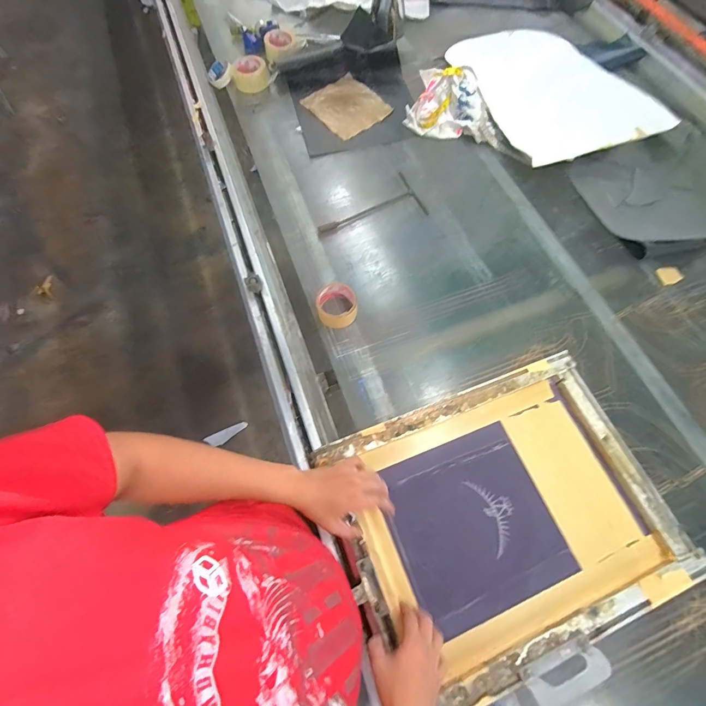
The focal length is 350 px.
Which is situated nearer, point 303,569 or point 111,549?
point 111,549

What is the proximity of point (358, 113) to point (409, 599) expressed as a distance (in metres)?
1.180

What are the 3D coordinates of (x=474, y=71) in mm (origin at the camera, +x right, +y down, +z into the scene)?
(348, -802, 1010)

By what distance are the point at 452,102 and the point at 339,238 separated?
51.2 centimetres

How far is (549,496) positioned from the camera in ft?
2.177

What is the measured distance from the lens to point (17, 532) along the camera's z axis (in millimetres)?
194

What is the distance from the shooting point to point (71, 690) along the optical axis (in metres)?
0.165

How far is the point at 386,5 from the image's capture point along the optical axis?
38.67 inches

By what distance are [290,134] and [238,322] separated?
2.838 feet

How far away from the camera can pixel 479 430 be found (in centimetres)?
67.9

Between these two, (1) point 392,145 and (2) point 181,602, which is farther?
(1) point 392,145

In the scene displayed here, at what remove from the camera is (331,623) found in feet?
1.166

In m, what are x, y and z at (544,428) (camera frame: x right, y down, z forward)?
(0.375, 0.147, 0.692)

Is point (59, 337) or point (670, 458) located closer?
point (670, 458)

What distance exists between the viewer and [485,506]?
62.7 cm

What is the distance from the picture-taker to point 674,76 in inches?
40.45

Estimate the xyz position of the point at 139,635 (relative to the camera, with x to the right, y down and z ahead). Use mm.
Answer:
(-119, 158, 198)

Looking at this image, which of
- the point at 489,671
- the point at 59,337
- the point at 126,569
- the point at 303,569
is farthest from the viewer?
the point at 59,337

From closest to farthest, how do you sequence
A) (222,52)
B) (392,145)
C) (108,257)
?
(392,145), (222,52), (108,257)

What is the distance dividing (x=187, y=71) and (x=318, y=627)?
146.2 centimetres

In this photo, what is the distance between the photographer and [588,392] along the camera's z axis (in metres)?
0.687

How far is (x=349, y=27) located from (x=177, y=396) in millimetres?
1414

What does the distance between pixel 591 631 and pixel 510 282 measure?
64.6 centimetres
